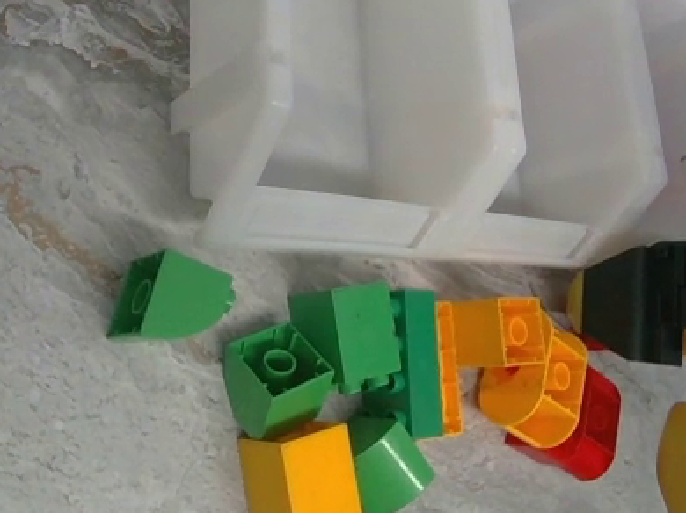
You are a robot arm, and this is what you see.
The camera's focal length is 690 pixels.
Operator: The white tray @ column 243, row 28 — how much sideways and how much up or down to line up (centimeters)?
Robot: left: 2.4, up: 1.7
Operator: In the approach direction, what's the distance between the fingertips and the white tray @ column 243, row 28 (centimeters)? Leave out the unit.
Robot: 17.7
